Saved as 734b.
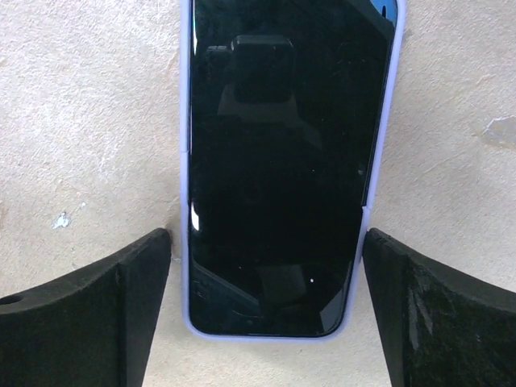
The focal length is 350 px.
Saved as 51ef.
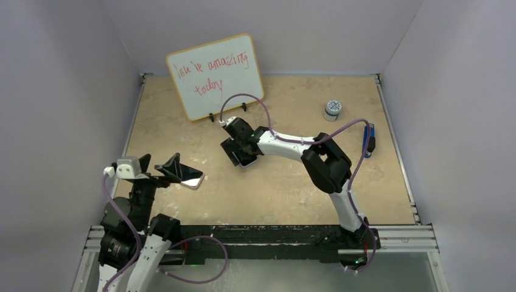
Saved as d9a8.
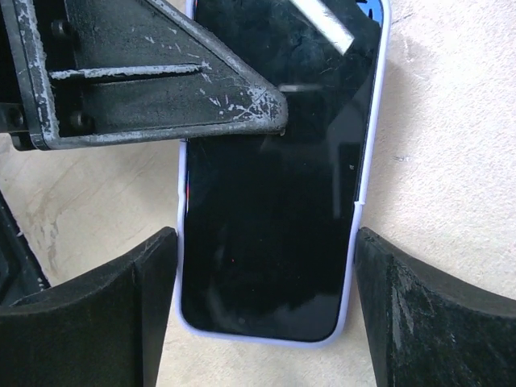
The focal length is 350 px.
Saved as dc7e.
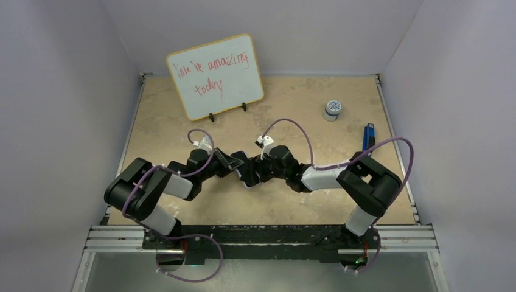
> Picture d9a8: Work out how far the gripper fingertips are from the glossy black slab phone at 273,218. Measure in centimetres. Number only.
1.1
